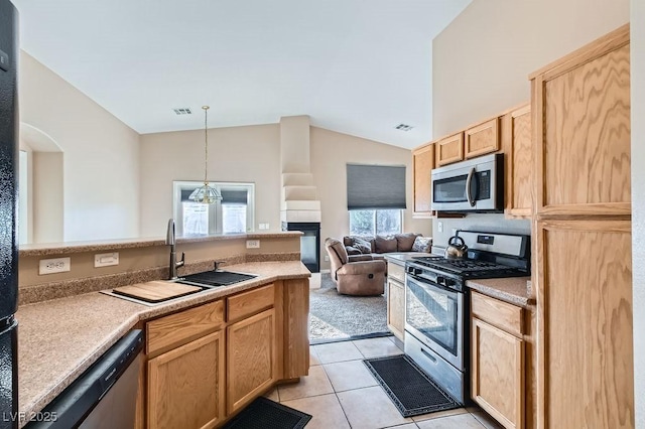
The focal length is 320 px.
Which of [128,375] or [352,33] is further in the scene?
[352,33]

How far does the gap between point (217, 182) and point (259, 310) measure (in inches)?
196

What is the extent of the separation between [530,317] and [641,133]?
1.25 meters

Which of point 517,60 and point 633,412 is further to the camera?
point 517,60

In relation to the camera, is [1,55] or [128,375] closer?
[1,55]

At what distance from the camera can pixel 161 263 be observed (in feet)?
7.23

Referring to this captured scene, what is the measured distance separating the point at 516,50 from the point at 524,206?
138 centimetres

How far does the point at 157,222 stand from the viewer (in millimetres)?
6465

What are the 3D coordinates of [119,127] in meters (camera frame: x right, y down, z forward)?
(-3.50, -1.50, 5.49)

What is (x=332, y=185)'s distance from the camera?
289 inches

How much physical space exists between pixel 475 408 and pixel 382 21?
135 inches

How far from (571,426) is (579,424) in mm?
51

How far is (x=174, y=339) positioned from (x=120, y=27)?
2795 mm

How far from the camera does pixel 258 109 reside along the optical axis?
18.9 ft

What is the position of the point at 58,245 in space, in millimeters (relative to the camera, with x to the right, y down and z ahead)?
(-1475, 172, 1781)

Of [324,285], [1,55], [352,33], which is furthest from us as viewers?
[324,285]

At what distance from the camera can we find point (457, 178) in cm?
270

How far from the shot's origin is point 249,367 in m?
2.14

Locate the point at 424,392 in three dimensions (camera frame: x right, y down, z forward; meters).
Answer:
(0.78, 1.36, 2.44)

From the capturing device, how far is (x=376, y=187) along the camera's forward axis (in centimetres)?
765

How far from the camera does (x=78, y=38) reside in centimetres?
296

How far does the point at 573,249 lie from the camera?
4.48 feet

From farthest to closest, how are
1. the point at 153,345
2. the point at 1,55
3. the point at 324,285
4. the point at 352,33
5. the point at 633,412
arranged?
the point at 324,285
the point at 352,33
the point at 153,345
the point at 633,412
the point at 1,55
